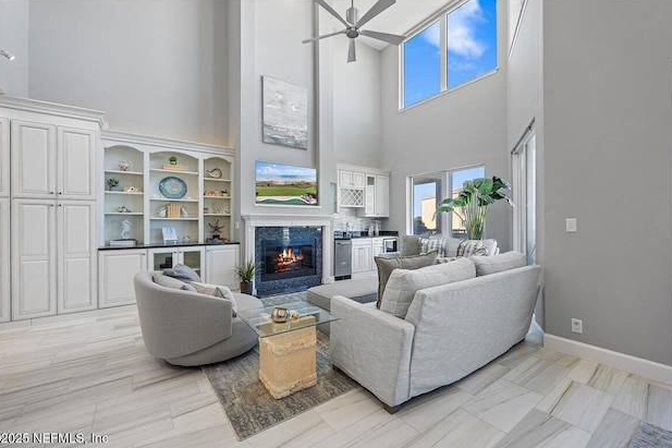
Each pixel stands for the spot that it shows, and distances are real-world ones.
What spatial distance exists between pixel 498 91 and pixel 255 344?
5739 millimetres

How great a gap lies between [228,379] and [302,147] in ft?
14.3

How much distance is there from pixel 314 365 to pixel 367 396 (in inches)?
17.7

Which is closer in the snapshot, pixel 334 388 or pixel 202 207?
pixel 334 388

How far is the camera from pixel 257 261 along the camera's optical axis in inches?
198

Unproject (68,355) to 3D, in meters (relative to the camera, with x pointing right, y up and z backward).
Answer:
(-2.59, -1.27, -2.76)

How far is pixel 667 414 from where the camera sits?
1.85 metres

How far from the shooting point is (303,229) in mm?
5594

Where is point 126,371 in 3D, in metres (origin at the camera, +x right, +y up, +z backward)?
(-1.81, -1.28, -2.48)

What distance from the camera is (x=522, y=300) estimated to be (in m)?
2.69

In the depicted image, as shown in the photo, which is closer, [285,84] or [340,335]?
[340,335]

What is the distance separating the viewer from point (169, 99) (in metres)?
5.02

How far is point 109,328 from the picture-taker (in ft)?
11.3

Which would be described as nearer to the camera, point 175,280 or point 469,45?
point 175,280

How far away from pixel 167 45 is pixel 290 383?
576 centimetres

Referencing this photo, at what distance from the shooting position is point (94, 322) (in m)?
3.66

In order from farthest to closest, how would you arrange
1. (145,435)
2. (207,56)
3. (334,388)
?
1. (207,56)
2. (334,388)
3. (145,435)

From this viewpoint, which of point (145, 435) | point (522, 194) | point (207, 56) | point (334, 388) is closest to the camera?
point (145, 435)

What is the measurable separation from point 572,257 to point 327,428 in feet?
8.71

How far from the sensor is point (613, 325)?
2.46 m

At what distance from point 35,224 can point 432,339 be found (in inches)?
182

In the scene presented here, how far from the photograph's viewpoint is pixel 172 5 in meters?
5.00

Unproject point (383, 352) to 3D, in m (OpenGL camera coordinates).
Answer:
(0.32, -0.86, -1.90)
